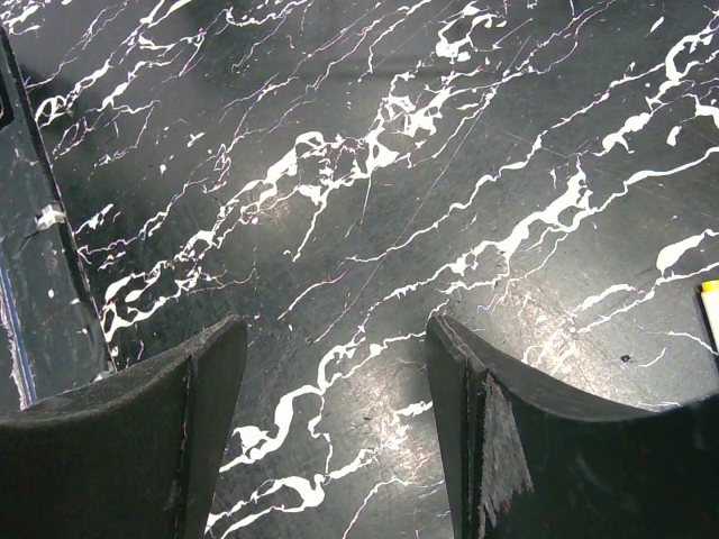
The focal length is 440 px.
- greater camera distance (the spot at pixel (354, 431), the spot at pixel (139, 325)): spot at pixel (139, 325)
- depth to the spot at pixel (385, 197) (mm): 278
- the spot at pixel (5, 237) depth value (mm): 382
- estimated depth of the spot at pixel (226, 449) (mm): 278
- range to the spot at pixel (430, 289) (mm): 258
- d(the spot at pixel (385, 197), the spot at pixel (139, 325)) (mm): 199
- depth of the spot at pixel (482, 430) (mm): 90
